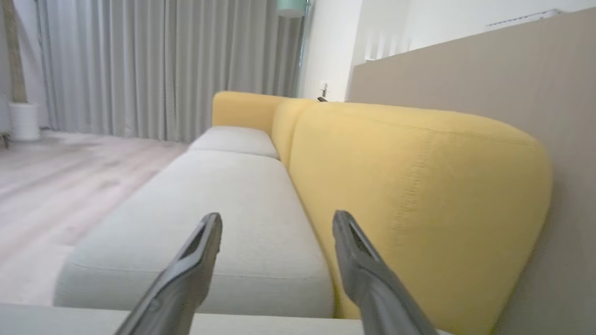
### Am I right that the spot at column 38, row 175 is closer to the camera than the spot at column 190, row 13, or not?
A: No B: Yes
B

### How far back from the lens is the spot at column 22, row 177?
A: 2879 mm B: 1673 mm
B

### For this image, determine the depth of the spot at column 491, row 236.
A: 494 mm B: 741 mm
A

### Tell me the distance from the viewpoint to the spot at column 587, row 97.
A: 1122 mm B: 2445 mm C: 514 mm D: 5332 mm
C

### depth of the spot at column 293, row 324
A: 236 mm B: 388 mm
B

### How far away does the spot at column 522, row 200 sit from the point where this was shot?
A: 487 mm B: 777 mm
A

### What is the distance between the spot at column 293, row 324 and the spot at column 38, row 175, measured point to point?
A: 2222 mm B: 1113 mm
A

